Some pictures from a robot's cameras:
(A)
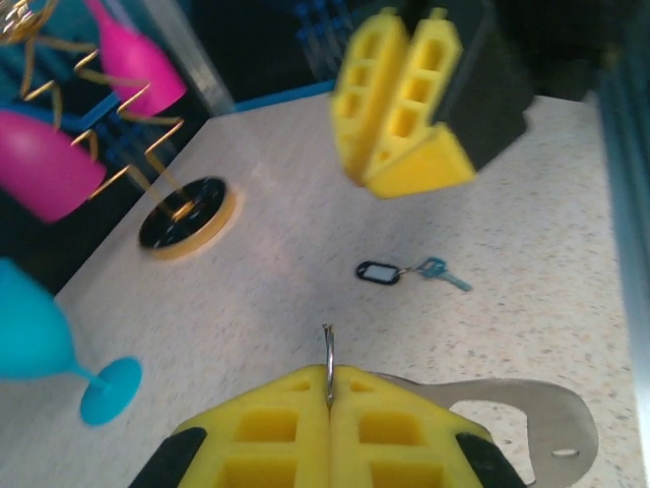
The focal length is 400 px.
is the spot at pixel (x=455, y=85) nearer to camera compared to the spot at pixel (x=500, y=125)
Yes.

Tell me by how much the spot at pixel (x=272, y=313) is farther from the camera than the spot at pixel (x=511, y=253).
6.1 cm.

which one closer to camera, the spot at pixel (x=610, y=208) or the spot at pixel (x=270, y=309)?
The spot at pixel (x=610, y=208).

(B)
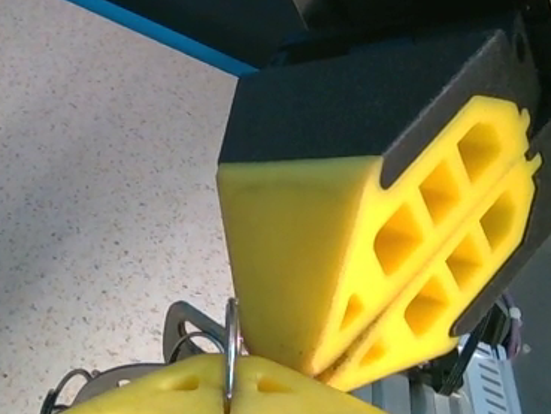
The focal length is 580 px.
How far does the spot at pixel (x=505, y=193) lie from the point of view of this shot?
11.9 cm.

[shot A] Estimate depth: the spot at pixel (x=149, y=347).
43.8 cm.

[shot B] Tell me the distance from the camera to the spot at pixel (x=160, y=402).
7.5 cm.

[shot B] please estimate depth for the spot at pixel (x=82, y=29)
62.0 cm.

